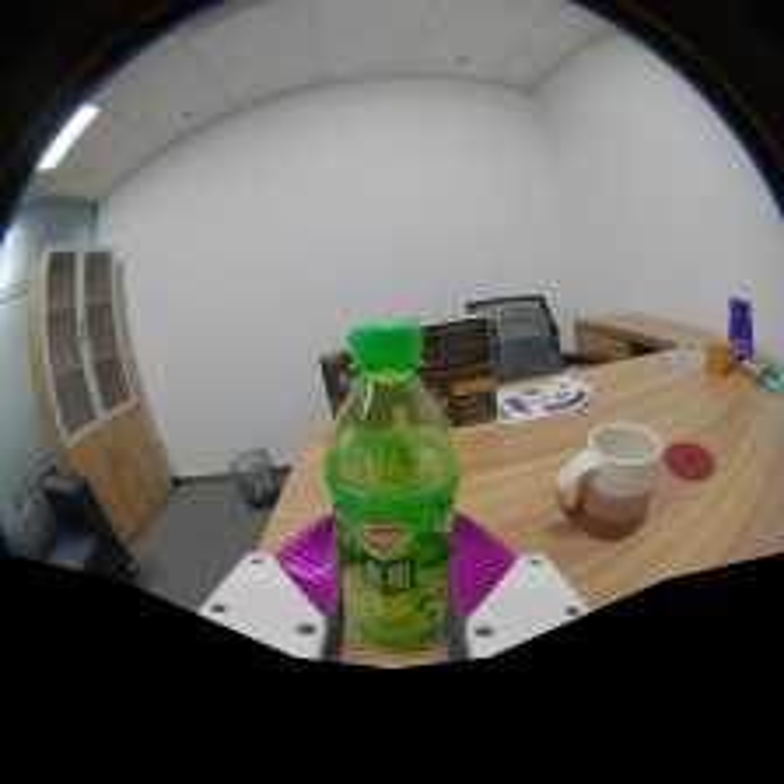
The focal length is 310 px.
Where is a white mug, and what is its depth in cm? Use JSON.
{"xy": [617, 477], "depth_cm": 18.4}
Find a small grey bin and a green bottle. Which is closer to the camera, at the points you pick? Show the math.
Small grey bin: at (250, 474), depth ≈ 152.7 cm
Green bottle: at (393, 491), depth ≈ 9.0 cm
Comparison: 9.0 < 152.7
Closer: green bottle
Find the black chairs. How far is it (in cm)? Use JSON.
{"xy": [530, 341], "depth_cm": 118.1}
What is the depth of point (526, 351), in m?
1.175
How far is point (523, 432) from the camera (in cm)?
41.8
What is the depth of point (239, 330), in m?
1.587
